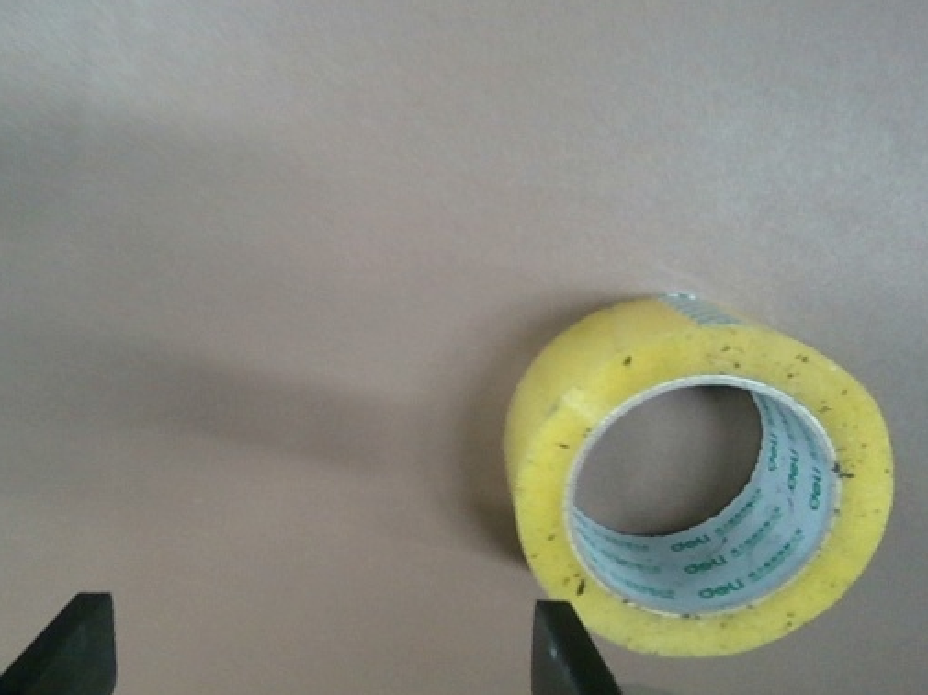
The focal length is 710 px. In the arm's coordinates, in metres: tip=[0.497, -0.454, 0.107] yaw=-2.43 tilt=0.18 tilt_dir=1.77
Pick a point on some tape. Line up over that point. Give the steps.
Tape: pixel (734, 581)
Spot straight below the gripper: (369, 459)
Gap right in the picture ~ 0.124 m
Gap up in the picture ~ -0.028 m
Picture right, in the arm's axes = (cos(yaw), sin(yaw)) = (cos(-2.43), sin(-2.43)) = (-0.757, -0.653)
Picture up, in the arm's axes = (-sin(yaw), cos(yaw)) = (0.653, -0.757)
Move = gap right * picture right + gap up * picture up = 0.124 * (-0.757, -0.653) + (-0.028) * (0.653, -0.757) = (-0.112, -0.060) m
Target = tip + move = (0.497, -0.454) + (-0.112, -0.060) = (0.385, -0.514) m
Length of the move = sqrt((-0.112)**2 + (-0.060)**2) = 0.127 m
Lined up before the move (within 0.02 m)? 0.127 >= 0.02, so no
